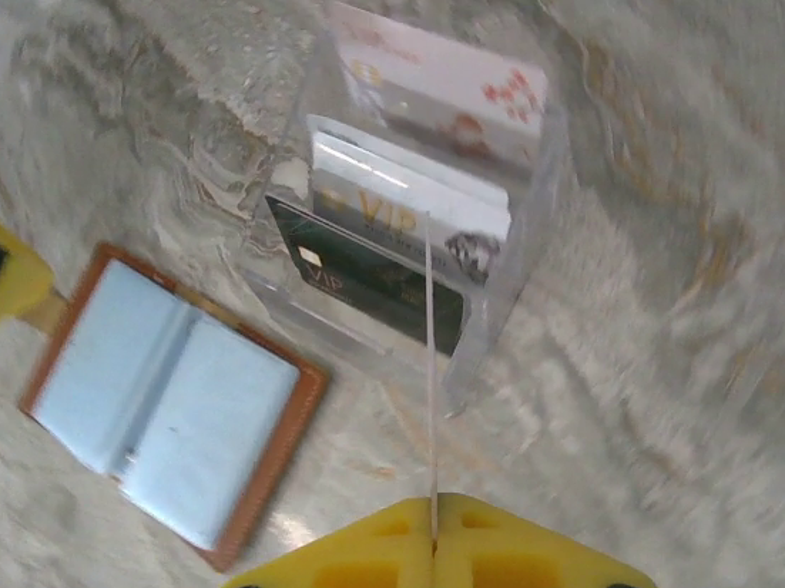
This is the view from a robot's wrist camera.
* **the card holder at (180, 405) - width:** 3.9 in.
* **d(the card holder at (180, 405), the dark VIP card at (345, 266)):** 4.3 in.
* **farther target (the pinkish VIP card at (475, 100), the dark VIP card at (345, 266)):** The dark VIP card.
